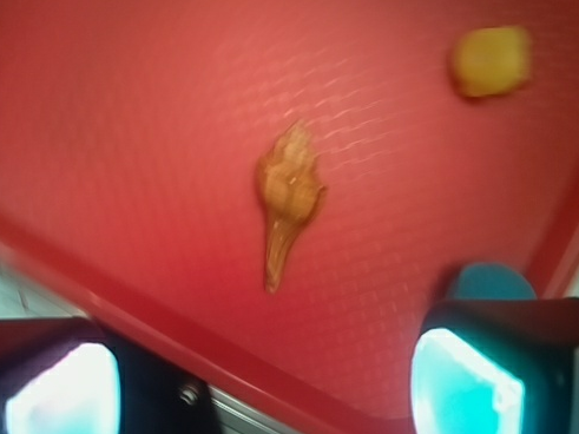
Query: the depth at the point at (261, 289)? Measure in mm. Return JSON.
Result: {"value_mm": 210}
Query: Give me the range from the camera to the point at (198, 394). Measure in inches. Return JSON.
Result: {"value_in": 7.8}
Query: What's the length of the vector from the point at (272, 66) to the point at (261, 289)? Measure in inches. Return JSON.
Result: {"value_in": 4.7}
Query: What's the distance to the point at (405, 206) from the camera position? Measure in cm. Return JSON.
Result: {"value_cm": 21.0}
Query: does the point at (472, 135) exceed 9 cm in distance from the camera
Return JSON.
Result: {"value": true}
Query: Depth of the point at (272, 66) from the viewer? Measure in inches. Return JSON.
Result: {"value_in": 8.0}
